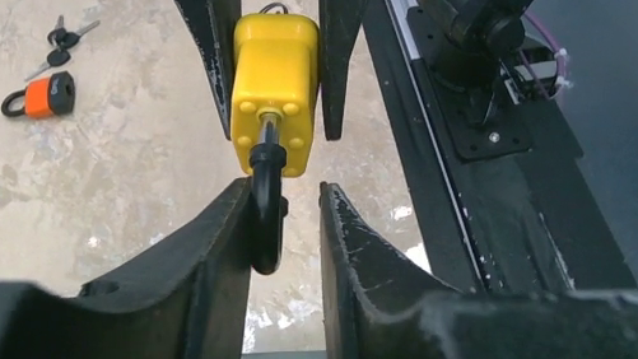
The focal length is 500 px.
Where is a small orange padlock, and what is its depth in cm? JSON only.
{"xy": [46, 97], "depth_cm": 49.7}
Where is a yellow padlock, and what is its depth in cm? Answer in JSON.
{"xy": [275, 43], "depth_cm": 15.7}
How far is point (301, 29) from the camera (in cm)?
15.9
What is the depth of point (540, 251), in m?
0.401
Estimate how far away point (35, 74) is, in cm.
54.3
